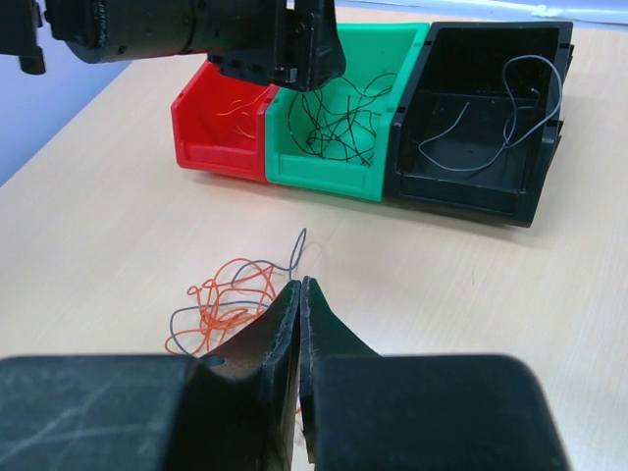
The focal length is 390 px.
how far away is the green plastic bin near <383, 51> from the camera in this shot about 410 mm
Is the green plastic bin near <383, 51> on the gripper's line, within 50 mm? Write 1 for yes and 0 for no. 0
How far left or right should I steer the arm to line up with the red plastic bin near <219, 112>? left by 105 mm
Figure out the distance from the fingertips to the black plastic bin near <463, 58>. about 340 mm
